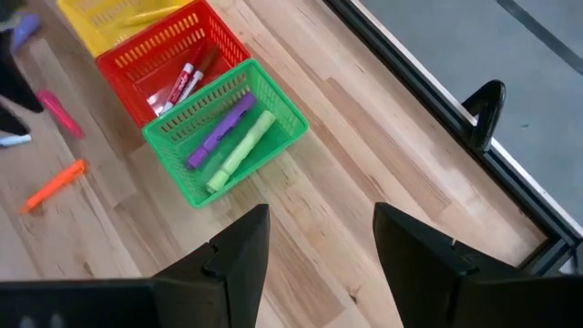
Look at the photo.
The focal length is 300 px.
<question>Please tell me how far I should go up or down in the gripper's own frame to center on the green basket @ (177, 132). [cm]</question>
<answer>Down by 3.4cm</answer>
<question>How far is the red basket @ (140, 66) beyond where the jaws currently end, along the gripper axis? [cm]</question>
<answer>Roughly 30.8cm</answer>
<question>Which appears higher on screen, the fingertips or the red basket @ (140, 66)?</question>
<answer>The red basket @ (140, 66)</answer>
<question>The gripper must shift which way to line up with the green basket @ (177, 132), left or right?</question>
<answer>Left</answer>
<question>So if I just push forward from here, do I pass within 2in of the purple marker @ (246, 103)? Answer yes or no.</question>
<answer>No</answer>
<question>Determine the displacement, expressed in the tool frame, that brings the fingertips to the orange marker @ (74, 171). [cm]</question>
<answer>Left by 28.5cm, then down by 8.0cm, then forward by 23.7cm</answer>
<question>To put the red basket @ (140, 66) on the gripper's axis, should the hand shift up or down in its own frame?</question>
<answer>Up</answer>
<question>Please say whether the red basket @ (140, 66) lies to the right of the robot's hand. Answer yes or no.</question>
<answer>No</answer>
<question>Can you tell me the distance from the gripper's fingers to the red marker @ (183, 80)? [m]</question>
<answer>Roughly 0.346m</answer>
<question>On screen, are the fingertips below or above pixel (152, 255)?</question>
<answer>Above</answer>
